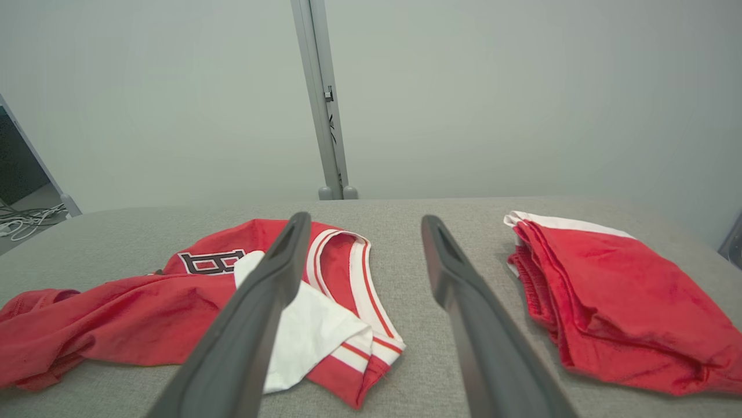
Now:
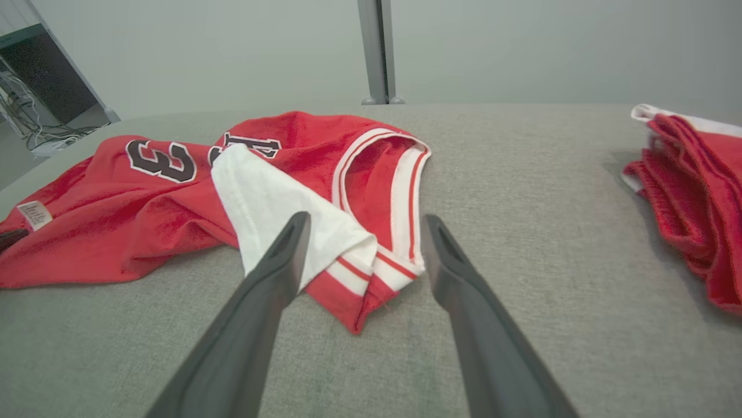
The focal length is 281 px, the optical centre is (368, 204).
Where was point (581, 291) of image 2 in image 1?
hidden
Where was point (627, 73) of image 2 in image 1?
[530, 164]
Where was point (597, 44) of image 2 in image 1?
[503, 145]
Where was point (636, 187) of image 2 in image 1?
[517, 273]
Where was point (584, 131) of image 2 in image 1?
[485, 225]
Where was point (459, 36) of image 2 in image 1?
[397, 139]
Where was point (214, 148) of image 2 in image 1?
[182, 257]
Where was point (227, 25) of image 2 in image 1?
[196, 126]
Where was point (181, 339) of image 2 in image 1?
out of view
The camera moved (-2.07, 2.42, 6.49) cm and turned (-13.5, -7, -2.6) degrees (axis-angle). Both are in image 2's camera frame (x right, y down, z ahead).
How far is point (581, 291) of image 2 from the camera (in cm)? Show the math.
Same point in image 1: hidden, so can't triangulate
Depth ≈ 15.8 cm
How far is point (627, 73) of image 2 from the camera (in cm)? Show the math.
Same point in image 1: (530, 164)
Lens distortion: too large to triangulate
Depth ≈ 49.9 cm
